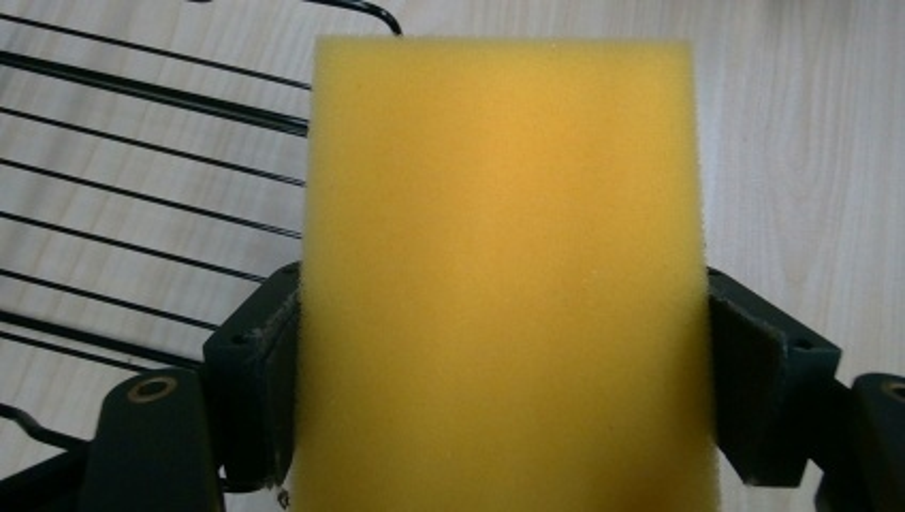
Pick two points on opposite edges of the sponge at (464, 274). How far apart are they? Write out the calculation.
Actual size ≈ 6.8 cm
Opposite edges: (304, 274), (703, 274)
Apparent size = 703 − 304 = 399 px
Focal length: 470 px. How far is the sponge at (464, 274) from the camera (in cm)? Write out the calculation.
Distance from the camera = focal length × actual size ÷ apparent size = 470 × 6.8 ÷ 399 = 8.0 cm
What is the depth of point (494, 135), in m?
0.075
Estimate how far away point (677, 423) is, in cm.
7.5
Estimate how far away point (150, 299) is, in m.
0.181
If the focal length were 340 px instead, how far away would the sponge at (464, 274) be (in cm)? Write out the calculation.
Distance from the camera = focal length × actual size ÷ apparent size = 340 × 6.8 ÷ 399 = 5.8 cm
